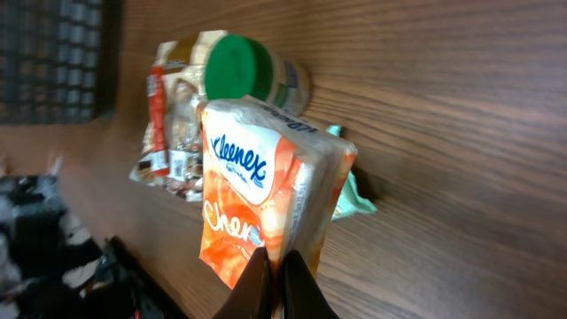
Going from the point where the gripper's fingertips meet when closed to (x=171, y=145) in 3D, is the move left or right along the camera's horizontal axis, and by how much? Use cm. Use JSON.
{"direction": "left", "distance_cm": 14.8}

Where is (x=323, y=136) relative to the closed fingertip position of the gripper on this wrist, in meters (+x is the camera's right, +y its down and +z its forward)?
(0.015, -0.042, 0.003)

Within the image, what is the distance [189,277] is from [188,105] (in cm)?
24.8

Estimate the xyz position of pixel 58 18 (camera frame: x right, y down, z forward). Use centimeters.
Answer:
(-36.1, -22.8, 46.3)

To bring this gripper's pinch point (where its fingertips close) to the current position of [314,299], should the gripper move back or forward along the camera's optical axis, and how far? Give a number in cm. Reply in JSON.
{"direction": "back", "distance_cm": 3.3}

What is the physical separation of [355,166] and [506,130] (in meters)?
0.110

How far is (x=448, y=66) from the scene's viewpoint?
21.1 cm

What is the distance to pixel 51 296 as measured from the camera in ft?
1.245

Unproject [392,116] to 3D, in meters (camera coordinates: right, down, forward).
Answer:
(0.092, -0.035, 0.237)

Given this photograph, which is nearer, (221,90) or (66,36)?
(221,90)

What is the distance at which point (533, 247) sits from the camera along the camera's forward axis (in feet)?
0.599

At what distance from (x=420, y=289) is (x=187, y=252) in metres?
0.318

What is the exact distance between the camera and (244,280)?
7.0 cm

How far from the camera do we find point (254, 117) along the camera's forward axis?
0.318ft

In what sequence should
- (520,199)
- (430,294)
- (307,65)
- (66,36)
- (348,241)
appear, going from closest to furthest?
1. (520,199)
2. (430,294)
3. (348,241)
4. (307,65)
5. (66,36)

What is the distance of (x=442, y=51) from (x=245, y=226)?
0.666ft

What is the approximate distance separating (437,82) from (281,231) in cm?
19.4

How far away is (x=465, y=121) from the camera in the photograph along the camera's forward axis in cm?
20.5

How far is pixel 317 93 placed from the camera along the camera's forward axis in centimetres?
28.1

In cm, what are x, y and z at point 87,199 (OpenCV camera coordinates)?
(-46.1, 9.9, 67.7)

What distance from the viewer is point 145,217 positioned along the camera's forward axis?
0.499 metres

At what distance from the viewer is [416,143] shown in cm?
22.6

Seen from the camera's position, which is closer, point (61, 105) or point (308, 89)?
point (308, 89)

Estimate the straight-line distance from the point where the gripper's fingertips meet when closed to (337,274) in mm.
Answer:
198

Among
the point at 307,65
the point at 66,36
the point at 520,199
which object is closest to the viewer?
the point at 520,199

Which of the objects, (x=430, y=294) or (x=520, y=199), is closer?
(x=520, y=199)
